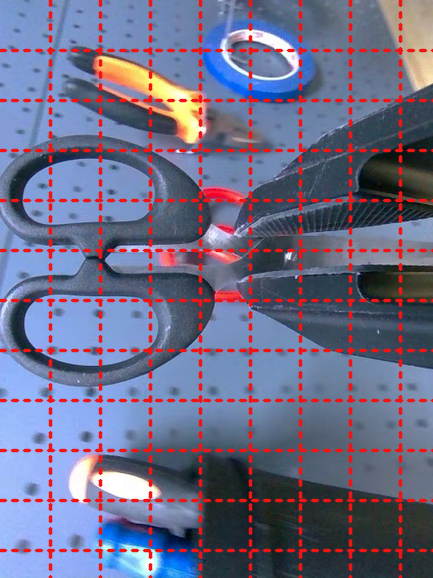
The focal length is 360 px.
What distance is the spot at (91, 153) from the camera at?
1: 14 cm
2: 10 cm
2
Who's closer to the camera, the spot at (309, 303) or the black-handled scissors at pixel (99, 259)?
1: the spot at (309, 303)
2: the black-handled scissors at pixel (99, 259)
1
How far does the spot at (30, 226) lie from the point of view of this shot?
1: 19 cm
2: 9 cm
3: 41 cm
2
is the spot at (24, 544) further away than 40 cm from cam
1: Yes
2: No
2
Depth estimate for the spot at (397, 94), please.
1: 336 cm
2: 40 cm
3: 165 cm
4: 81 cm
2
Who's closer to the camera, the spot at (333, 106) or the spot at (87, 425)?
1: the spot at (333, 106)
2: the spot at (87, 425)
2
